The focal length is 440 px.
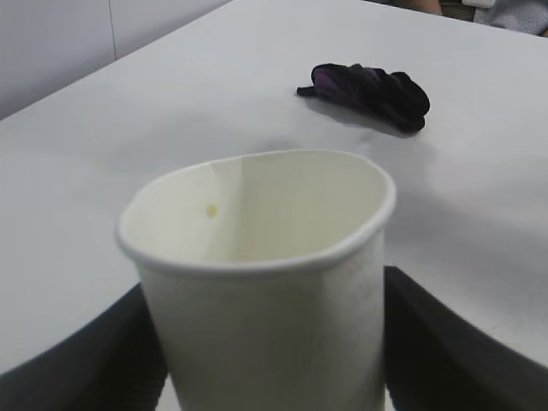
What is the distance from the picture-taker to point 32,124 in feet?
1.118

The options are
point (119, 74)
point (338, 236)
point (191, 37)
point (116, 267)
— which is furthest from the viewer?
point (191, 37)

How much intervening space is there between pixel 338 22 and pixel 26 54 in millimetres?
388

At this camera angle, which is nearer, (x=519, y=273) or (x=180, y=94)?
(x=519, y=273)

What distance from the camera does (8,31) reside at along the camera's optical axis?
374 millimetres

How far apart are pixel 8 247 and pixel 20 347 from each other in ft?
0.220

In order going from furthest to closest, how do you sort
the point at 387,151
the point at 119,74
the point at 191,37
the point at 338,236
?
the point at 191,37 → the point at 119,74 → the point at 387,151 → the point at 338,236

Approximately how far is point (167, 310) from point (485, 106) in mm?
416

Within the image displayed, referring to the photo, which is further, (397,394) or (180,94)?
(180,94)

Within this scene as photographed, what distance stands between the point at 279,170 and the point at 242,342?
0.060 meters

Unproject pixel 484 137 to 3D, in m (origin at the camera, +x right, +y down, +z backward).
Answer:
(0.175, -0.049, -0.379)

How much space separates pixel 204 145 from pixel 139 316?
25.6 cm

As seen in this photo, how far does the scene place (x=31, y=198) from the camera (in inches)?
10.67

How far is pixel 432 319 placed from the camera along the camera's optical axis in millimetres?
91

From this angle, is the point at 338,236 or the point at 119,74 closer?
the point at 338,236

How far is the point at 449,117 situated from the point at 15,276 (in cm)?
35.5

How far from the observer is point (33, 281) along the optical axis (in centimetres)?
22.0

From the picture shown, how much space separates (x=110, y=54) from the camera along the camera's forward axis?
1.567 ft

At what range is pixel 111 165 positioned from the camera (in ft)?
1.006

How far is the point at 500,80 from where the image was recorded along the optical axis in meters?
0.480

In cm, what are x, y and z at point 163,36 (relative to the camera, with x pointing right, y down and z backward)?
(-14.0, -19.2, -54.1)

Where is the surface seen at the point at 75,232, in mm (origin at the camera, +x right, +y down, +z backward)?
(-115, 21, -251)

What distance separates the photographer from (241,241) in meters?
0.134
